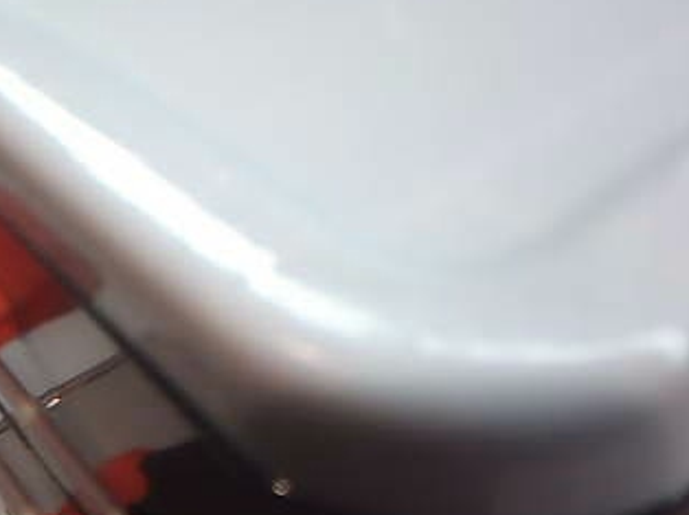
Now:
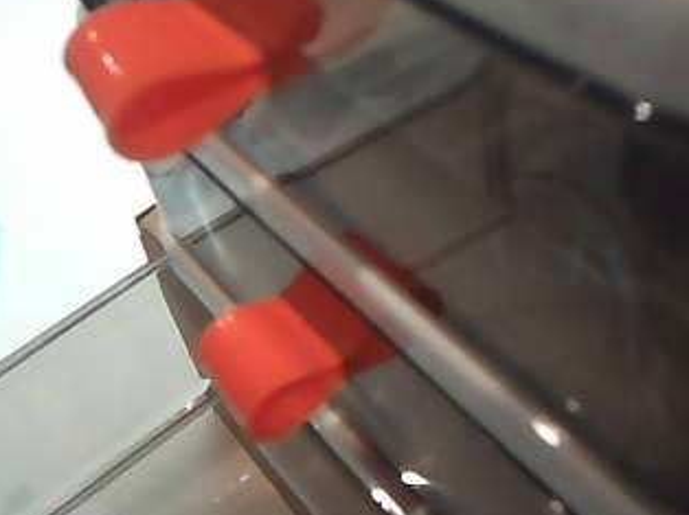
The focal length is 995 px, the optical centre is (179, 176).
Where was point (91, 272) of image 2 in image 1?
out of view
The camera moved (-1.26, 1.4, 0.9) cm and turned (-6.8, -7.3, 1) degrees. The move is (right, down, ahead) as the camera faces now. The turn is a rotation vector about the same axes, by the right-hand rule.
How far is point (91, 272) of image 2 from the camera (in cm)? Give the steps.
Match in image 1: out of view, so can't triangulate
Depth by eye ≈ 39.8 cm
